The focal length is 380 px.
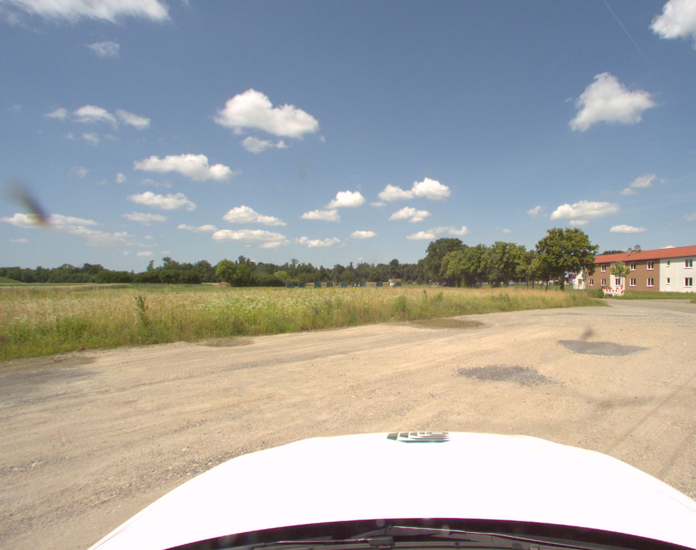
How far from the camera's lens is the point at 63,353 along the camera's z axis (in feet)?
33.6

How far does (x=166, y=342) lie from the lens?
1160 cm

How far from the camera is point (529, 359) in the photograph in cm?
720

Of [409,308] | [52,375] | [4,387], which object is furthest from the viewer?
[409,308]

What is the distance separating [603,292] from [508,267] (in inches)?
1451

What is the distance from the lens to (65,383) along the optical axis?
7.36 meters

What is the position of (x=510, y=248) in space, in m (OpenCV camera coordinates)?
(34.46, -5.58, 75.29)

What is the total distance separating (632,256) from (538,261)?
22839 millimetres

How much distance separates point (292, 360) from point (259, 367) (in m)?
0.82

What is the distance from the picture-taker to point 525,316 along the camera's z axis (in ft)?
59.4

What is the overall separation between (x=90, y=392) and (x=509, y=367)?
274 inches

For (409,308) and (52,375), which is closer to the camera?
(52,375)

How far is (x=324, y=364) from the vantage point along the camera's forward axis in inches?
305

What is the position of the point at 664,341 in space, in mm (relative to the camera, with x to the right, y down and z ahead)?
(8159, 1681, 8460)

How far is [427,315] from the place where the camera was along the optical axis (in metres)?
18.0

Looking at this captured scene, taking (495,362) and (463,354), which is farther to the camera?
(463,354)

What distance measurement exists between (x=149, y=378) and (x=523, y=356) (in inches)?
282

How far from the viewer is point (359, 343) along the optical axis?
1054cm

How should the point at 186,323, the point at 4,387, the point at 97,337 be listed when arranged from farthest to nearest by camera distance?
the point at 186,323, the point at 97,337, the point at 4,387

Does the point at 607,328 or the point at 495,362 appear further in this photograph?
the point at 607,328

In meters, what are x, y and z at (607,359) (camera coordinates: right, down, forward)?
(5.27, 1.69, 6.85)

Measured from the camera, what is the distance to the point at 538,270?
186 ft

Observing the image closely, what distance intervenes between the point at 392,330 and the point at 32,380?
9326 mm
